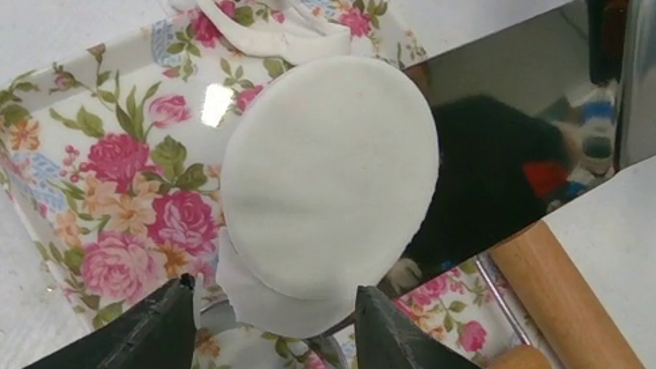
Q: How far the fingers are from the shiny spatula blade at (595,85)? Use cm.
A: 12.8
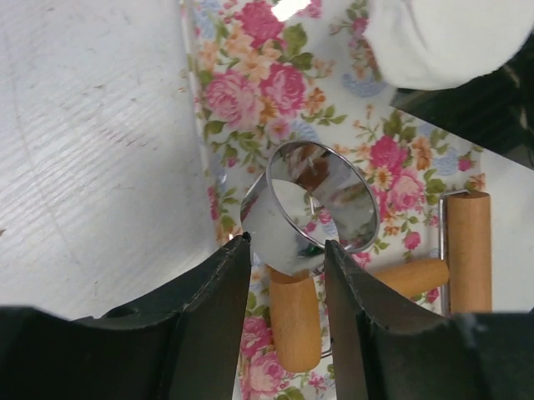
Q: How far the fingers are from the floral tray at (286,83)? Use cm.
A: 11.7
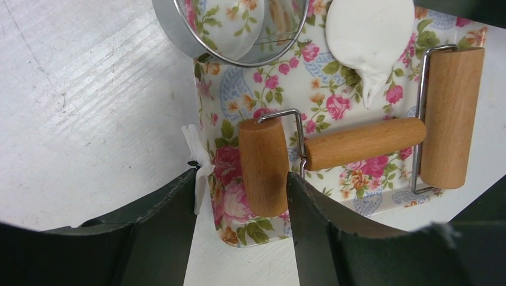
Q: How far the fingers are from the floral tray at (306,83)? Use cm.
A: 7.7
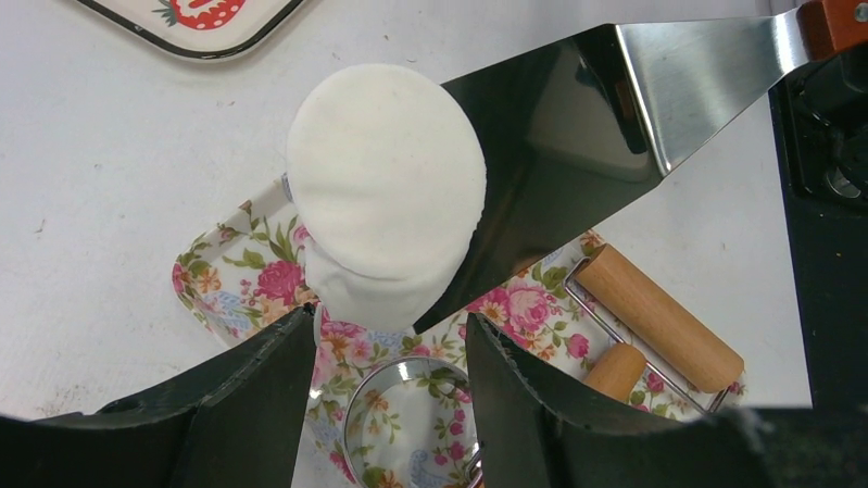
Q: How far the fingers are from the brown wooden roller at (609,277)? Use cm.
A: 18.6
